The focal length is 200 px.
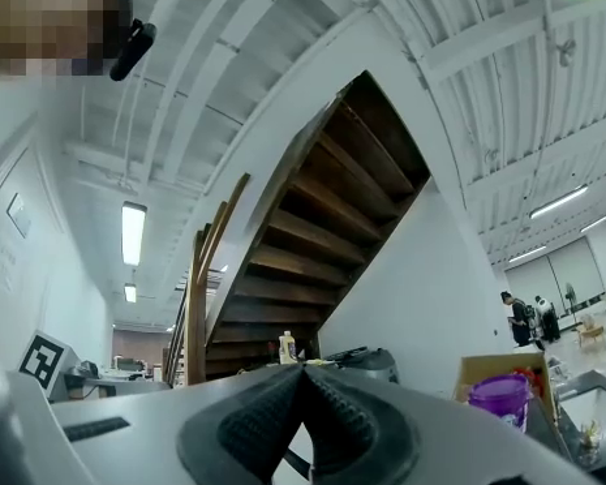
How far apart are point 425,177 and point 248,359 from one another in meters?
2.578

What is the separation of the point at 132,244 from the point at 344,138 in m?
2.208

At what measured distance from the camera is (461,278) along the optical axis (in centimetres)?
133.2

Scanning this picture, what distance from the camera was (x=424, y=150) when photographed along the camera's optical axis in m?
1.312

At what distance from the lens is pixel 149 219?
1.933 meters

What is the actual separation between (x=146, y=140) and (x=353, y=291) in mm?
2187

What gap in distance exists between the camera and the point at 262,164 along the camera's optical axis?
4.405 feet

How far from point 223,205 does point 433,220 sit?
1860 millimetres

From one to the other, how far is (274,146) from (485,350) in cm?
211.5

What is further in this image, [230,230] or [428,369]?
[230,230]

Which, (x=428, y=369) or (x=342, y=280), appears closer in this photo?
(x=428, y=369)

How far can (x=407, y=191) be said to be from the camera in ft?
5.687

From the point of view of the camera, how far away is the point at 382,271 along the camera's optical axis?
182.7cm

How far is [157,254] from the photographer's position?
2.515 metres

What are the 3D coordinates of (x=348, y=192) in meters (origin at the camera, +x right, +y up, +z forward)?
(0.342, 0.386, 1.478)

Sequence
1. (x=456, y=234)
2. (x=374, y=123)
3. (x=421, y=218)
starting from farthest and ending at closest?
(x=421, y=218)
(x=456, y=234)
(x=374, y=123)

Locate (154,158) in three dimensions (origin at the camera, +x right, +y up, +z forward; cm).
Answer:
(-102.0, 60.8, 117.0)

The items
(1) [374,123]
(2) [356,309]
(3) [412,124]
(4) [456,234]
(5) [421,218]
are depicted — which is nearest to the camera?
(3) [412,124]

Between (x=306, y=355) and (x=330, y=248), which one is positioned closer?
(x=330, y=248)

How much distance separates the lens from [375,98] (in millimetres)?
1142

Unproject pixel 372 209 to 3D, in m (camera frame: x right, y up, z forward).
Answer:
(0.601, 0.301, 1.684)

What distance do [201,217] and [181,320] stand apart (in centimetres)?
123.9

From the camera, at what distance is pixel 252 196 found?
62.24 inches
